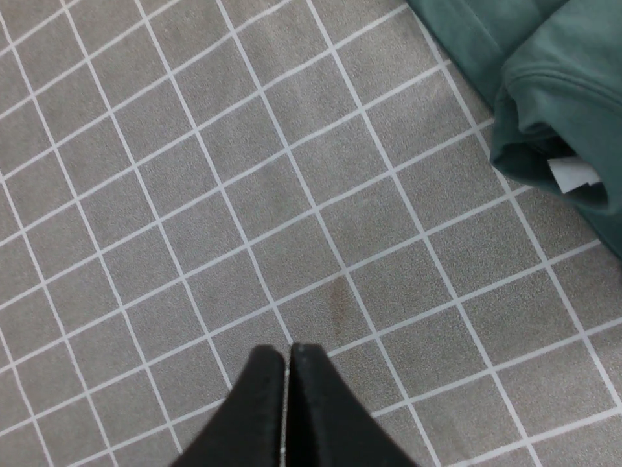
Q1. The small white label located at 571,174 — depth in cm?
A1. 27.5

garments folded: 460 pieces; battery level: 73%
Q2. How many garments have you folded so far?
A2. 460 pieces

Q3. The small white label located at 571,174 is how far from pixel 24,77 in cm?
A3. 34.2

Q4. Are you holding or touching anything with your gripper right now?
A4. No, the gripper doesn't appear to be holding anything.

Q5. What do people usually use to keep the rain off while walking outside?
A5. An umbrella

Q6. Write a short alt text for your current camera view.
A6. Green fabric lies at the corner of a grey tiled surface, with a dark gripper below.

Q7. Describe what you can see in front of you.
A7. A grey surface marked with a grid of pale lines fills most of the view, with a small brownish stain near the middle. Dark green fabric with a small white tag lies in the upper right corner. The dark tips of a gripper point in from the bottom edge.

